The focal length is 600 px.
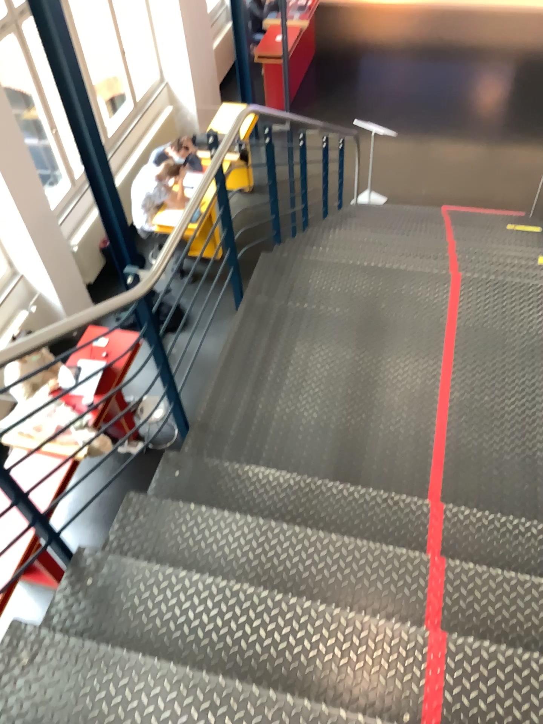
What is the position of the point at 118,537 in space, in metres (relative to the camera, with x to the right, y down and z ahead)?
(-0.53, 0.63, 2.10)

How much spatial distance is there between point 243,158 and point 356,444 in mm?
1778

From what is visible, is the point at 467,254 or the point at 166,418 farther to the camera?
the point at 467,254

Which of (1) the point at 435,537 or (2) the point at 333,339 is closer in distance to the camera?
(1) the point at 435,537

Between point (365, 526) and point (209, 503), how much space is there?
60 cm

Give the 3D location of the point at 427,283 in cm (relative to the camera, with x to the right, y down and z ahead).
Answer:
(89, -41, 342)

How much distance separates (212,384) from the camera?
2998 mm

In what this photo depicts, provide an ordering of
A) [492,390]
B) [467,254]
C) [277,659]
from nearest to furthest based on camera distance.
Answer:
[277,659], [492,390], [467,254]

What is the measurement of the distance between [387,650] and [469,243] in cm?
324

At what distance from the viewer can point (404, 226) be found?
4371mm

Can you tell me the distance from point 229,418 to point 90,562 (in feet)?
3.41

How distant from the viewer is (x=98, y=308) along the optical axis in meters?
1.79

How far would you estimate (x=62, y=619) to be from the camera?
5.73ft

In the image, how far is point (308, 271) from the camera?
11.5 ft

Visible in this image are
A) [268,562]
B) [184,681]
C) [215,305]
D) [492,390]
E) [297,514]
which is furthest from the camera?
[215,305]

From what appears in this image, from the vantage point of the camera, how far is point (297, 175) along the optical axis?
4.30 metres

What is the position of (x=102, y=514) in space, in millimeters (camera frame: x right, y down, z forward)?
(-609, 580, 2189)

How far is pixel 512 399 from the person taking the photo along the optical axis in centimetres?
279

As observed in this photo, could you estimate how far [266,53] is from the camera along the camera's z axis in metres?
3.93

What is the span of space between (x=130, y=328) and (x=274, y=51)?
2.57 m

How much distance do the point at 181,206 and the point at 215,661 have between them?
5.14 ft

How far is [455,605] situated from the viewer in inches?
73.6

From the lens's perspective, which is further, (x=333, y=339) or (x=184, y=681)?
(x=333, y=339)
